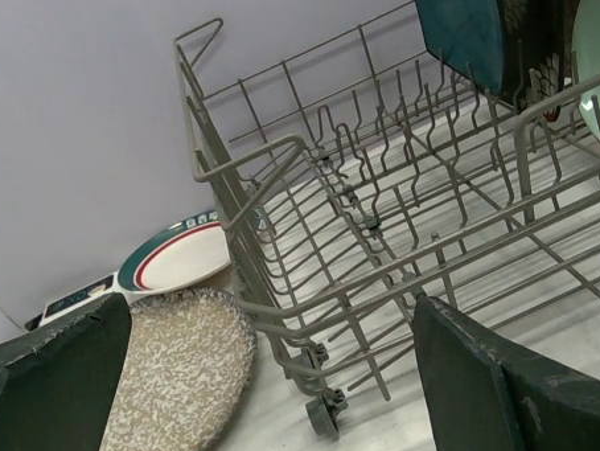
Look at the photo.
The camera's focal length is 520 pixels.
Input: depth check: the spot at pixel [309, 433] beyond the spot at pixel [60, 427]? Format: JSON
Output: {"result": true}
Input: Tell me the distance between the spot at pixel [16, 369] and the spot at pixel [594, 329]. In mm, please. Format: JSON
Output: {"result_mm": 408}
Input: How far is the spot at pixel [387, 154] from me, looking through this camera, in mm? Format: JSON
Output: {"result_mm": 692}
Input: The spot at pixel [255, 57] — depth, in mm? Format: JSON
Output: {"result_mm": 670}
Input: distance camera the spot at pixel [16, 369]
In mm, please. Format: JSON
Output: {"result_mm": 89}
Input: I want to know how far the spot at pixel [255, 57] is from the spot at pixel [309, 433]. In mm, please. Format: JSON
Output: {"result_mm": 466}
